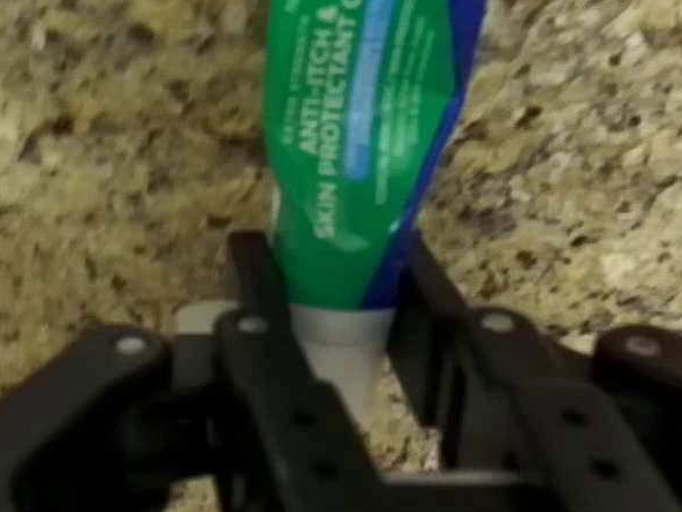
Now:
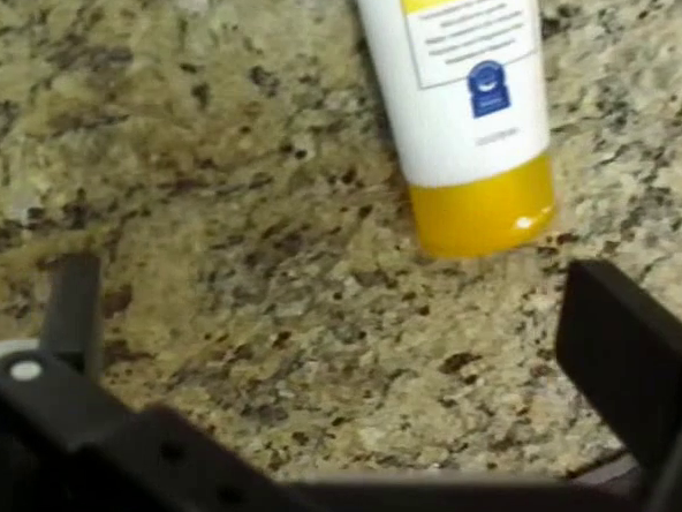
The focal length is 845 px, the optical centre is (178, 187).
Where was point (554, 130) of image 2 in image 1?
out of view
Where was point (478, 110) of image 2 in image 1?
out of view
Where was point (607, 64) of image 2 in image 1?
out of view
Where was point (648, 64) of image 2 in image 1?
out of view
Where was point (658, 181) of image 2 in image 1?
out of view
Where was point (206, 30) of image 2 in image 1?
out of view
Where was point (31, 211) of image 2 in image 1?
out of view
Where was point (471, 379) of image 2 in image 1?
out of view
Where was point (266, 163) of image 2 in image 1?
out of view
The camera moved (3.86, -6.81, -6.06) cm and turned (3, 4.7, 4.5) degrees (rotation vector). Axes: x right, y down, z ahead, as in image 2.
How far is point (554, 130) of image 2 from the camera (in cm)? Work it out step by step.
In image 1: out of view, so can't triangulate
Estimated depth ≈ 27.2 cm
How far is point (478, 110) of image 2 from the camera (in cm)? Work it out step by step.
In image 1: out of view, so can't triangulate
Estimated depth ≈ 23.5 cm
